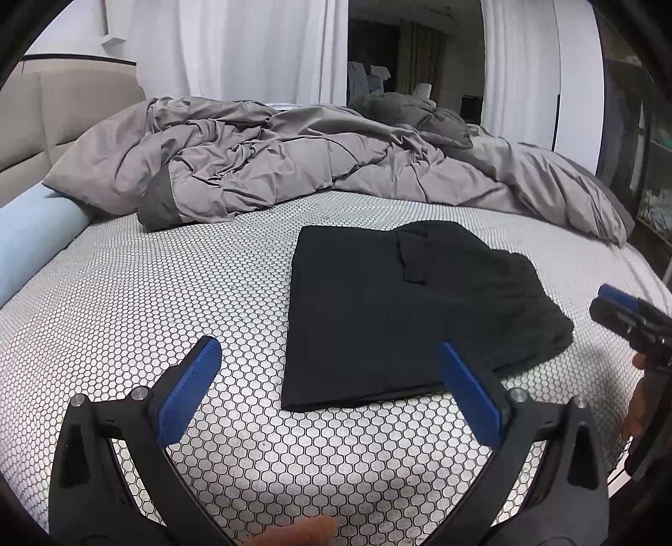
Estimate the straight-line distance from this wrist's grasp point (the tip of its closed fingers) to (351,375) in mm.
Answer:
86

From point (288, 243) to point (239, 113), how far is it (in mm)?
562

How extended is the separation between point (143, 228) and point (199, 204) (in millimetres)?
167

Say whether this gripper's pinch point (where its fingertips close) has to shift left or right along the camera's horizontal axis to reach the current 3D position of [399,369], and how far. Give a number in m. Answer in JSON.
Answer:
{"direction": "right", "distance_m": 0.059}

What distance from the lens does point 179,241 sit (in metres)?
0.449

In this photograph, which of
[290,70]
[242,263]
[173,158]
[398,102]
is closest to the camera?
[242,263]

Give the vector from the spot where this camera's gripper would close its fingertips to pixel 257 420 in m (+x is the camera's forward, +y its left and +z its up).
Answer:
(0.043, 0.056, -0.085)

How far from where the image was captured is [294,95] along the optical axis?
4.532 feet

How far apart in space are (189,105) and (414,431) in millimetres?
980

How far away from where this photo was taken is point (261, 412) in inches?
7.10

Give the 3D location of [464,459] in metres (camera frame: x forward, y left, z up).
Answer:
(0.133, -0.100, -0.141)

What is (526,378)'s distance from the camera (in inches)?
7.25

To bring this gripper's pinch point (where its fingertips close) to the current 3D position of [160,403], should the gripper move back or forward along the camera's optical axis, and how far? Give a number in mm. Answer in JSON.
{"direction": "back", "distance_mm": 69}

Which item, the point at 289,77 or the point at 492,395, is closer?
the point at 492,395

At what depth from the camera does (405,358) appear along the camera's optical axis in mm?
207

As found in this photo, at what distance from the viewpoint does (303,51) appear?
1.200 m

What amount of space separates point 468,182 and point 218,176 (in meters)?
0.655

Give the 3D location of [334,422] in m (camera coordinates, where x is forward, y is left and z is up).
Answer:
(0.175, -0.005, -0.119)

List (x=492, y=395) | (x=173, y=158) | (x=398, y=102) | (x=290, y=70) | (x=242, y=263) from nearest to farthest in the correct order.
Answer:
(x=492, y=395) < (x=242, y=263) < (x=173, y=158) < (x=398, y=102) < (x=290, y=70)

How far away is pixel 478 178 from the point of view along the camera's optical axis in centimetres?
62.9

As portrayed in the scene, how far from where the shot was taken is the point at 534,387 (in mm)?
172

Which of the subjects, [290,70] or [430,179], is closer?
[430,179]

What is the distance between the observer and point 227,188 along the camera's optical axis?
54.1cm

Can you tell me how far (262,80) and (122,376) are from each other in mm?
1729

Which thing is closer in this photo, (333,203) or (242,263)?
(242,263)

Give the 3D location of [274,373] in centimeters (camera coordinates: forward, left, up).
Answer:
(21.7, 4.9, -9.5)

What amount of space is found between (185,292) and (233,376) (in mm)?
164
